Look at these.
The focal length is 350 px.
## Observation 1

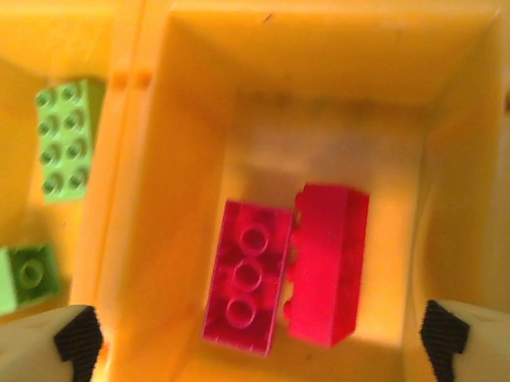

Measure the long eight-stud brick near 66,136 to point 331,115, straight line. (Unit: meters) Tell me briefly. approx 0.140 m
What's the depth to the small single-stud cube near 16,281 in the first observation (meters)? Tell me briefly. Roughly 0.179 m.
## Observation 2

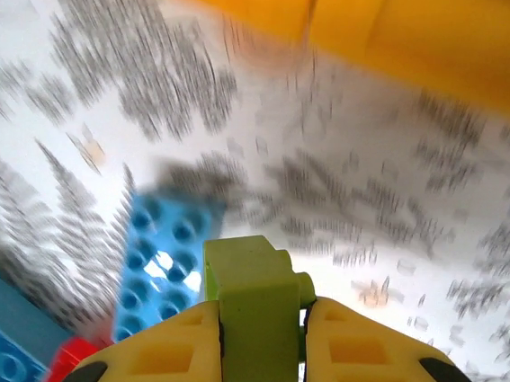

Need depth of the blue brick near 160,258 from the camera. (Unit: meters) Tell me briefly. 0.129 m.
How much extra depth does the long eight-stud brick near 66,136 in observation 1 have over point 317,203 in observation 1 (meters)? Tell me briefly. Roughly 0.037 m.
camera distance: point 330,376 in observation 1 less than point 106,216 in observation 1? No.
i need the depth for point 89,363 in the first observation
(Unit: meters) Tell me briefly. Point 89,363 in the first observation sits about 0.090 m away.
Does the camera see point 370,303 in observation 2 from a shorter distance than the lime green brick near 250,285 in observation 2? No.
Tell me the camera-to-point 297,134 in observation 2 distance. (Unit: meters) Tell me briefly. The camera is 0.131 m from point 297,134 in observation 2.
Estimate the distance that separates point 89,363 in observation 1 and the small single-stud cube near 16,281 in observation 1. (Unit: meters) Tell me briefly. 0.119 m
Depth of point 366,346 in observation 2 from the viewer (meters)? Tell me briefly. Around 0.071 m.
